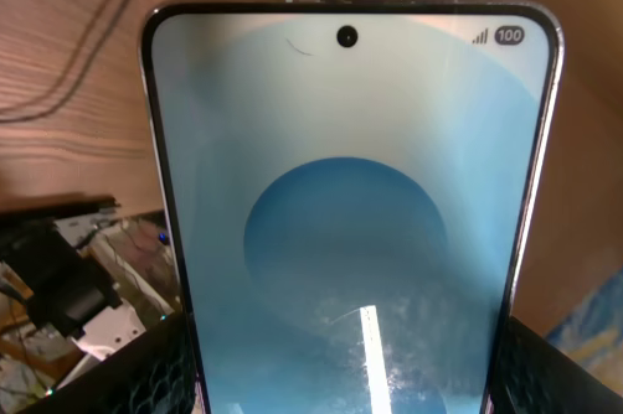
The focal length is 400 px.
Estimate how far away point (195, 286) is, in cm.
8.5
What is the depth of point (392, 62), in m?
0.069
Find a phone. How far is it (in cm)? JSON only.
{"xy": [350, 114], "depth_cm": 7.3}
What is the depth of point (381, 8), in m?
0.066
